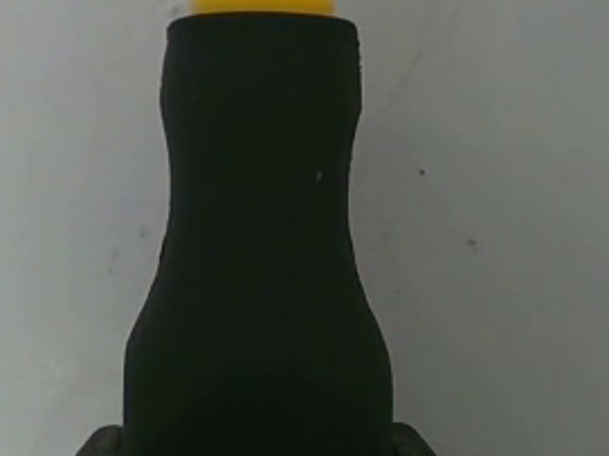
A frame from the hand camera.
**Question:** Identify whichever of the spot at column 250, row 79 and the spot at column 439, row 360 lies farther from the camera.
**Answer:** the spot at column 439, row 360

**Question:** Could you tell me how far apart the spot at column 419, row 10 and the screwdriver at column 259, row 266 really are? Round it.
**Answer:** 4 centimeters

**Question:** Give me the direct distance from the spot at column 250, row 79 to the spot at column 439, row 302. Round it.
**Answer:** 4 centimeters

**Question:** Tell me the distance between the spot at column 439, row 360 and the spot at column 50, row 194. Round it.
**Answer:** 5 centimeters

